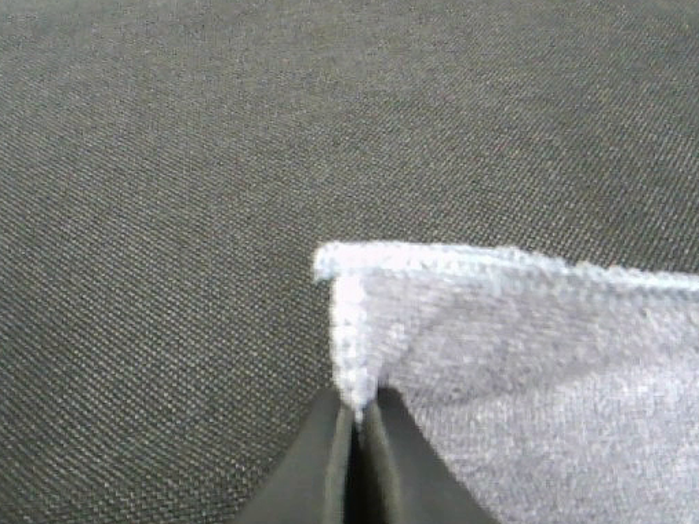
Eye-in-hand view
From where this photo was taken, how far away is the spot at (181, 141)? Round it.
27 centimeters
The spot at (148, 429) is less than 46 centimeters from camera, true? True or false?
true
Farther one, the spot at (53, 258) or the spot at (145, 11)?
the spot at (145, 11)
